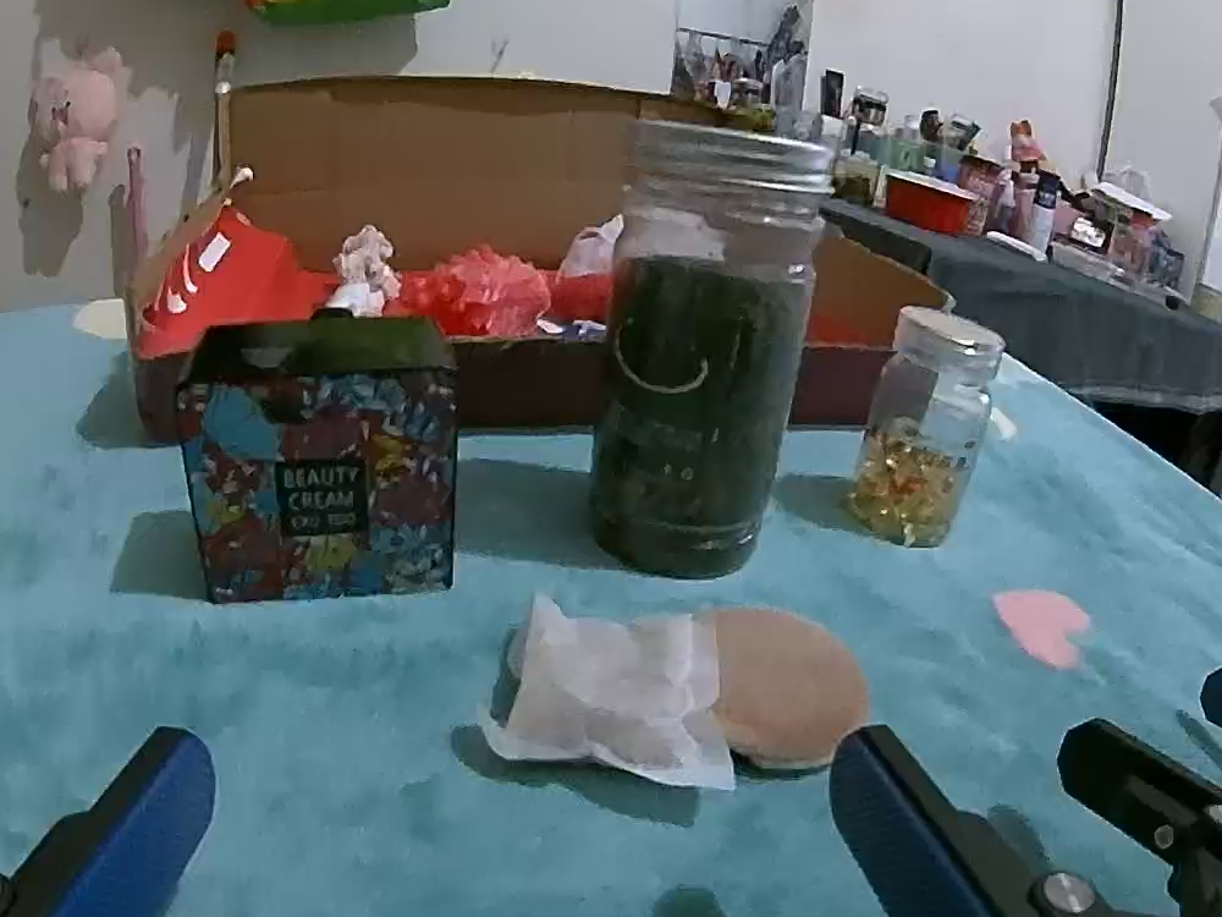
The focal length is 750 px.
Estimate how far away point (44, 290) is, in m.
1.175
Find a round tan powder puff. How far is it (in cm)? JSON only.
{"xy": [786, 681], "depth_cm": 16.4}
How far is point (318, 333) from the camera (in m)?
0.184
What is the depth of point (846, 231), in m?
0.921
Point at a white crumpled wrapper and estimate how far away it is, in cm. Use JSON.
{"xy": [610, 695], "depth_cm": 15.5}
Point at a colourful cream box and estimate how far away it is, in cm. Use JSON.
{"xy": [323, 476], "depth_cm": 17.7}
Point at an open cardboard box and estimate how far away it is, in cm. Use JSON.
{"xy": [518, 195], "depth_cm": 48.2}
